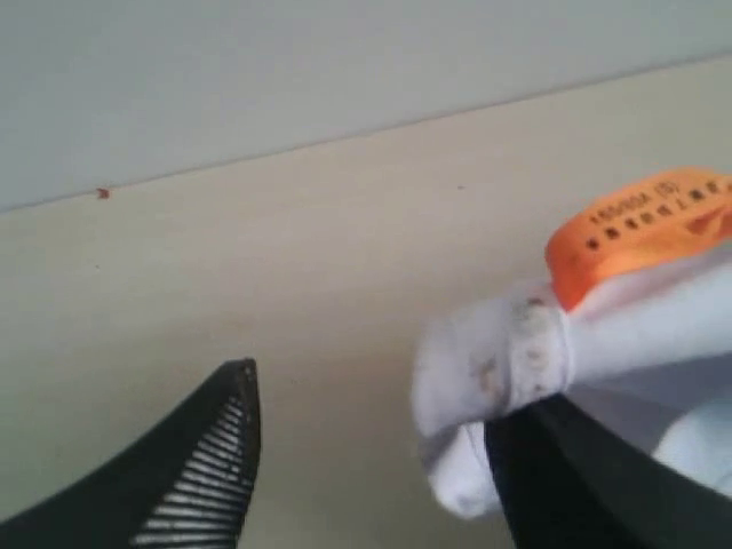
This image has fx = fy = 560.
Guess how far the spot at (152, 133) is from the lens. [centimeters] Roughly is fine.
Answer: 29 centimeters
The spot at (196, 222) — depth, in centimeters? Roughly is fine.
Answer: 30 centimeters
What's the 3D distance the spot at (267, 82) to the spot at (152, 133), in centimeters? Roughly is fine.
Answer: 7 centimeters
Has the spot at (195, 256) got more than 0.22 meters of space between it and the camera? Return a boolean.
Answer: true
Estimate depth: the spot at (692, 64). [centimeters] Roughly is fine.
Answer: 27 centimeters
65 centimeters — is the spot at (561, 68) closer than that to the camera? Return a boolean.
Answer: true
